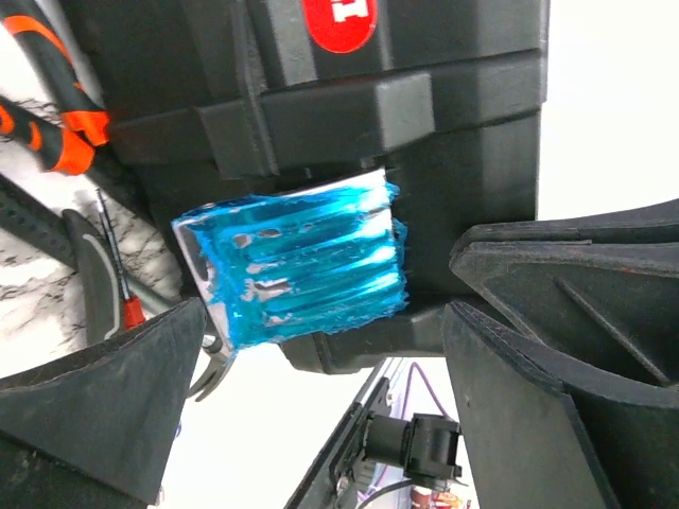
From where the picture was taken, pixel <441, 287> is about 19 cm away.
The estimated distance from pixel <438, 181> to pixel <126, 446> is 14 cm.
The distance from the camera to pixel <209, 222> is 17 cm.
